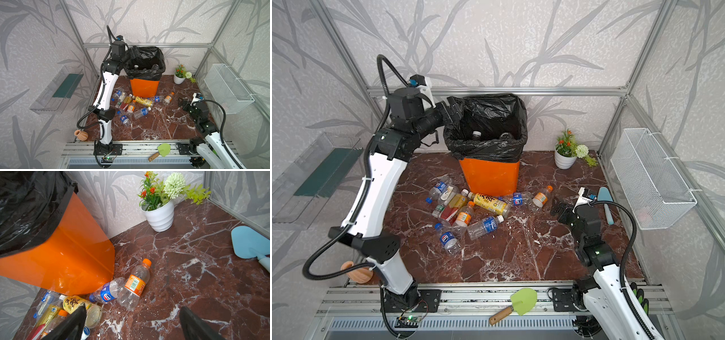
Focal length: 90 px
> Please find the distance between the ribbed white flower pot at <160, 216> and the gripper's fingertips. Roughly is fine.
It measures 347 mm.
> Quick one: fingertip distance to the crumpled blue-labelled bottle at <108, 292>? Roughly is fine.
That's about 252 mm.
